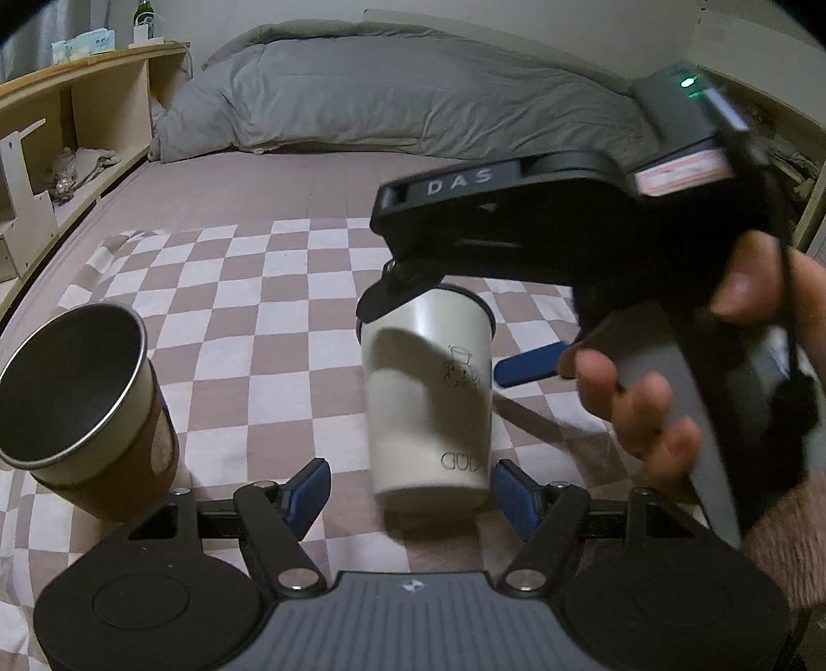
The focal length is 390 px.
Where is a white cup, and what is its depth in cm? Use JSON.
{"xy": [426, 398], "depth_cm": 16.5}
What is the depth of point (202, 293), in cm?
28.7
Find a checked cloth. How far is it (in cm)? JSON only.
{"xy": [248, 331], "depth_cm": 26.7}
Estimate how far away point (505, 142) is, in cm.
87.1
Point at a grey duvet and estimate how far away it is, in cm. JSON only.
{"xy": [403, 104], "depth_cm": 76.9}
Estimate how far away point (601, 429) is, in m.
0.253
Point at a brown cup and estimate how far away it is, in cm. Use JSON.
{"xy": [88, 408], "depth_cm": 13.7}
